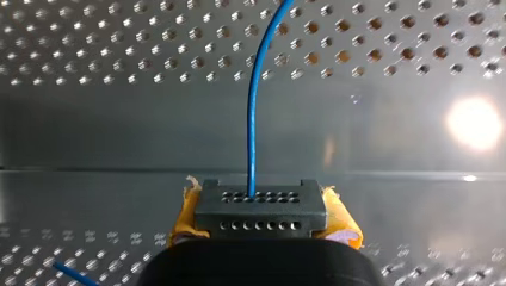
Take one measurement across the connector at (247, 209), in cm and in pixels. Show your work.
Actual size: about 4.0 cm
Edge pixels: (196, 209), (325, 209)
Size in pixels = 325 - 196 = 129 px
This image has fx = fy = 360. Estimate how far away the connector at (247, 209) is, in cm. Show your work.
Distance = focal length * actual size / size in pixels = 360 * 4.0 / 129 = 11.2 cm
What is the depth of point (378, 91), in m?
0.24
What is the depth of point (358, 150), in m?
0.24
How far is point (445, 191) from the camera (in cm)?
24.0
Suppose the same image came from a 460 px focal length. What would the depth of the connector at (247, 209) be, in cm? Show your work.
Distance = focal length * actual size / size in pixels = 460 * 4.0 / 129 = 14.3 cm
